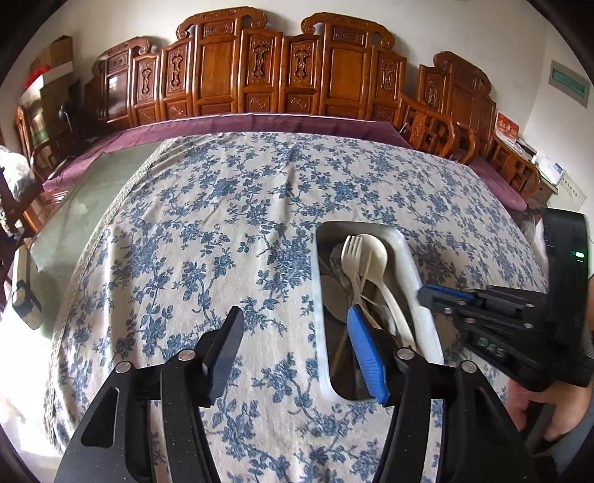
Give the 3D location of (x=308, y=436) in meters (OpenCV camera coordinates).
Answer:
(0.011, 0.181, 0.172)

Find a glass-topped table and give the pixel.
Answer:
[85, 193]

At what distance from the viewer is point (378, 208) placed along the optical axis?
400 millimetres

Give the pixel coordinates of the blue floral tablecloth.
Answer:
(222, 223)

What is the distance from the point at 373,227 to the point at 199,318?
250mm

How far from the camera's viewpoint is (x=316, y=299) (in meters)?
0.222

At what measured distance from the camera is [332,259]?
29.5cm

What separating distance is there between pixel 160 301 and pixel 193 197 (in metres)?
0.209

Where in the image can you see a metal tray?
[321,297]

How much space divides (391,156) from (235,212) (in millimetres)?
468

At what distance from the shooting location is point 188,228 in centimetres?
33.1

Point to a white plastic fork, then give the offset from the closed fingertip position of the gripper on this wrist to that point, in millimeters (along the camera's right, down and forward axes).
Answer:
[352,247], offset (71, -42, 153)

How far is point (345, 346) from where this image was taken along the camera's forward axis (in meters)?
0.238

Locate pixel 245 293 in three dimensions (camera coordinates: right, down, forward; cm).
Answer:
(-6.3, 5.0, 27.1)

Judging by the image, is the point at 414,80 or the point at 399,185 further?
the point at 414,80

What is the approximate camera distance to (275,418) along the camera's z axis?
0.602ft

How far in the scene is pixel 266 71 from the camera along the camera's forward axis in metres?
0.921

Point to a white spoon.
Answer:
(375, 256)

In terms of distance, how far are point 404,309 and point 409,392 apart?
0.240 m

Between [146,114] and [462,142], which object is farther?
[146,114]

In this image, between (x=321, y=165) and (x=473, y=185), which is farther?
(x=473, y=185)

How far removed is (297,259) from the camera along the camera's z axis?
12.27 inches
